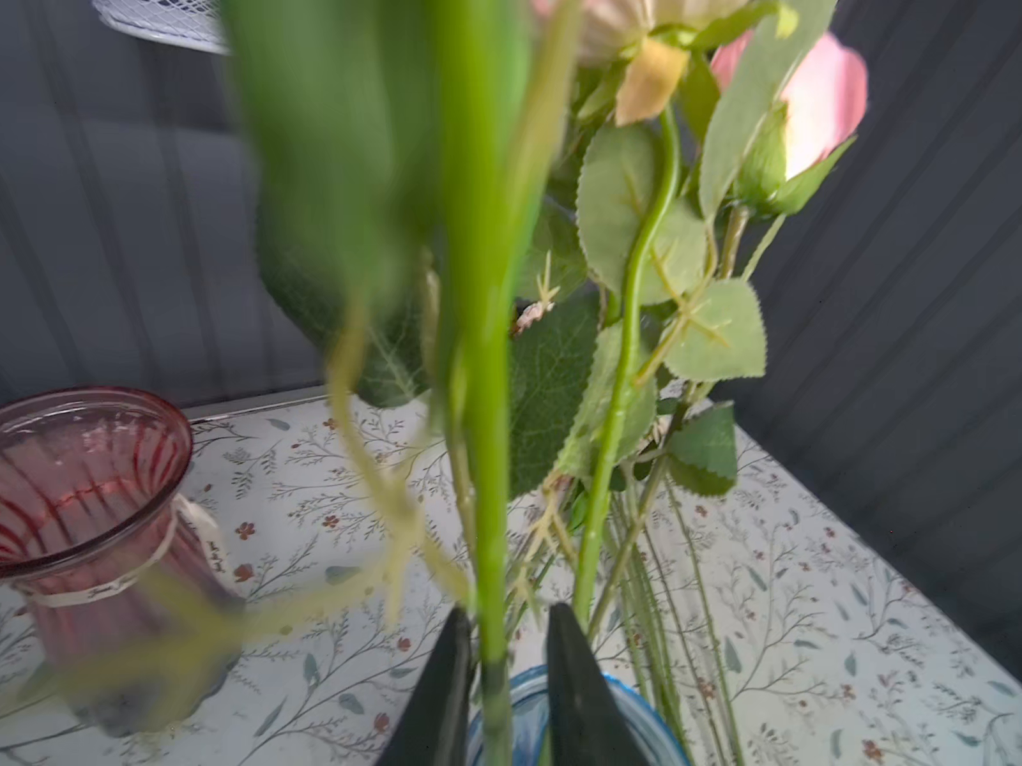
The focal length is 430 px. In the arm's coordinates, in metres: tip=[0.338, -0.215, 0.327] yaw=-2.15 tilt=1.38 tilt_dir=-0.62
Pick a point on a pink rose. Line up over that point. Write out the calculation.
Pink rose: at (824, 94)
Going straight down, the gripper lands at: (502, 636)
Gap right in the picture ≈ 0.090 m
Gap up in the picture ≈ 0.128 m
Picture right, in the arm's axes = (cos(yaw), sin(yaw)) = (cos(-2.15), sin(-2.15)) = (-0.547, -0.837)
Picture up, in the arm's axes = (-sin(yaw), cos(yaw)) = (0.837, -0.547)
Move = gap right × picture right + gap up × picture up = 0.090 × (-0.547, -0.837) + 0.128 × (0.837, -0.547) = (0.058, -0.145) m
Goal = tip + move = (0.338, -0.215) + (0.058, -0.145) = (0.396, -0.360) m
Length of the move = √(0.058² + (-0.145)²) = 0.156 m
Already lined up (within 0.02 m)? 0.156 ≥ 0.02, so no
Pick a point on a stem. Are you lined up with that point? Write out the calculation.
Stem: at (607, 432)
Going straight down, the gripper lands at: (502, 636)
Gap right in the picture ≈ 0.029 m
Gap up in the picture ≈ 0.050 m
Picture right, in the arm's axes = (cos(yaw), sin(yaw)) = (cos(-2.15), sin(-2.15)) = (-0.547, -0.837)
Picture up, in the arm's axes = (-sin(yaw), cos(yaw)) = (0.837, -0.547)
Move = gap right × picture right + gap up × picture up = 0.029 × (-0.547, -0.837) + 0.050 × (0.837, -0.547) = (0.026, -0.052) m
Goal = tip + move = (0.338, -0.215) + (0.026, -0.052) = (0.364, -0.267) m
Length of the move = √(0.026² + (-0.052)²) = 0.058 m
Lined up (within 0.02 m)? 0.058 ≥ 0.02, so no
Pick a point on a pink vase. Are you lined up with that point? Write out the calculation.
Pink vase: at (41, 503)
Going straight down, the gripper lands at: (502, 636)
Gap right in the picture ≈ -0.212 m
Gap up in the picture ≈ 0.098 m
Picture right, in the arm's axes = (cos(yaw), sin(yaw)) = (cos(-2.15), sin(-2.15)) = (-0.547, -0.837)
Picture up, in the arm's axes = (-sin(yaw), cos(yaw)) = (0.837, -0.547)
Move = gap right × picture right + gap up × picture up = -0.212 × (-0.547, -0.837) + 0.098 × (0.837, -0.547) = (0.198, 0.124) m
Goal = tip + move = (0.338, -0.215) + (0.198, 0.124) = (0.536, -0.091) m
Length of the move = √(0.198² + 0.124²) = 0.234 m
Lined up (within 0.02 m)? 0.234 ≥ 0.02, so no
